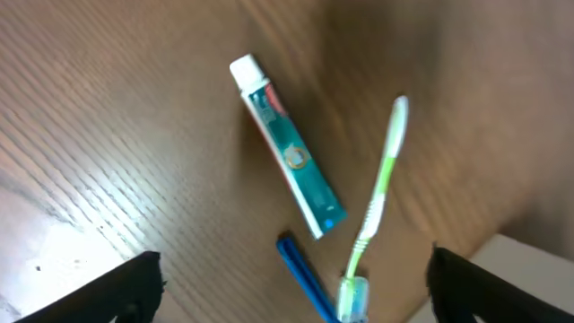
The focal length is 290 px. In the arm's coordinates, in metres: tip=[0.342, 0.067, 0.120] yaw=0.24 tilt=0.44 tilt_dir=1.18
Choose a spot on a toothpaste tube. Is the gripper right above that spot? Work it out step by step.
Toothpaste tube: pixel (324, 212)
Spot straight below the gripper: (241, 189)
Offset right in the picture ≈ 0.063 m
Offset up in the picture ≈ -0.019 m
Picture right, in the arm's axes = (cos(yaw), sin(yaw)) = (cos(0.24), sin(0.24)) = (0.971, 0.238)
Picture up, in the arm's axes = (-sin(yaw), cos(yaw)) = (-0.238, 0.971)
Move = offset right × picture right + offset up × picture up = 0.063 × (0.971, 0.238) + (-0.019) × (-0.238, 0.971) = (0.066, -0.003) m
New position = tip + move = (0.342, 0.067) + (0.066, -0.003) = (0.408, 0.064) m
Length of the move = √(0.066² + (-0.003)²) = 0.066 m
Lined up (within 0.02 m)? 0.066 ≥ 0.02, so no
